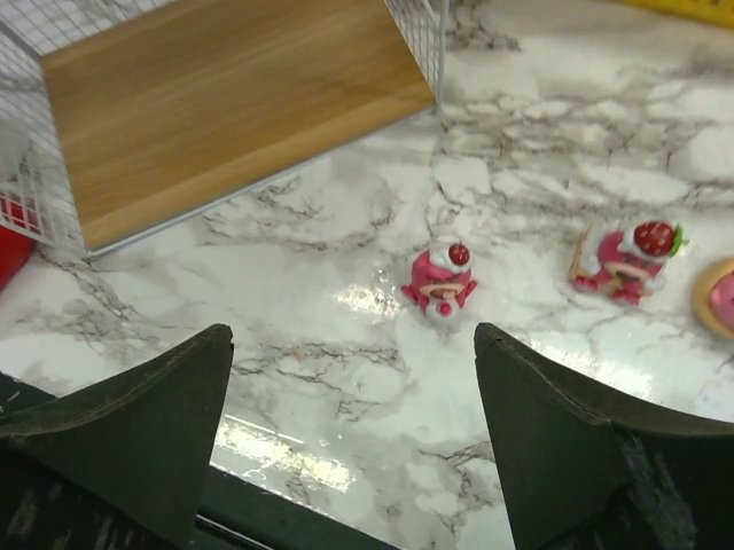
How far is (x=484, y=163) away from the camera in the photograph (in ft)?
1.11

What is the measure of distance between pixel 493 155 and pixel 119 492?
32.1 centimetres

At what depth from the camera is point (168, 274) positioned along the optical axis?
0.34 m

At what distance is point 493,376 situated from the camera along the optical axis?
0.13m

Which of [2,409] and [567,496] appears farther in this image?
[2,409]

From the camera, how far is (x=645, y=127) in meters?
0.33

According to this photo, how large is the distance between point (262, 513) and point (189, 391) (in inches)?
8.95

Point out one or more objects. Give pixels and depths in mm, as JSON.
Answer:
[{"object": "bench", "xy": [551, 138], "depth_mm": 338}]

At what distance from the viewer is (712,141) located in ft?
1.07

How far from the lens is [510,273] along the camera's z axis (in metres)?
0.32

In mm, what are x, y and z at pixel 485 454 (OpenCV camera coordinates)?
(76, 116, 293)

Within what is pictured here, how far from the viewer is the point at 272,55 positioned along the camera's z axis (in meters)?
0.36

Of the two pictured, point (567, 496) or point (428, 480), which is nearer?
point (567, 496)

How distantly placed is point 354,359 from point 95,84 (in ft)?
1.04

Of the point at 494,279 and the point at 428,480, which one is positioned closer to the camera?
the point at 428,480

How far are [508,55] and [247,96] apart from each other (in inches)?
8.34

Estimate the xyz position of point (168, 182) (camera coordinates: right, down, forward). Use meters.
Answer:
(-0.156, -0.073, 0.346)

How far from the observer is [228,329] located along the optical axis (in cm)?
30.0
